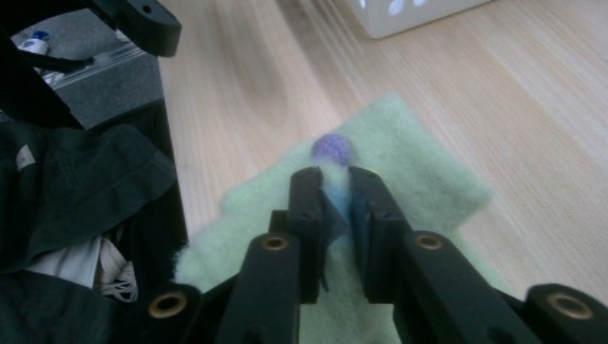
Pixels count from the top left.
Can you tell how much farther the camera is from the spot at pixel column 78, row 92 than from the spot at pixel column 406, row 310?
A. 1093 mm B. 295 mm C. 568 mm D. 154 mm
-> A.
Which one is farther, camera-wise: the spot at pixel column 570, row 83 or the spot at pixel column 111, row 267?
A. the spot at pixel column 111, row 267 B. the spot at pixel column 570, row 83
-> A.
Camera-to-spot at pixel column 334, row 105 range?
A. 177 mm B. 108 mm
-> A.
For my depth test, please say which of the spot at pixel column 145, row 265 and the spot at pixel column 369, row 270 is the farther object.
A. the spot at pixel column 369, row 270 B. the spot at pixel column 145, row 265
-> B.
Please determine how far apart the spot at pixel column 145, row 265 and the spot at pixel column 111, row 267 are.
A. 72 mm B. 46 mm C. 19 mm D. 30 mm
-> D.
